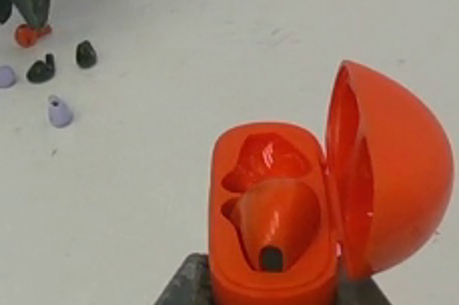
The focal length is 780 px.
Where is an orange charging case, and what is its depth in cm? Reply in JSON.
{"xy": [297, 207], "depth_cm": 12.4}
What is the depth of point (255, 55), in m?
0.576
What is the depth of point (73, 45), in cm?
57.5
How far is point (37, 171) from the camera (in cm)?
46.9
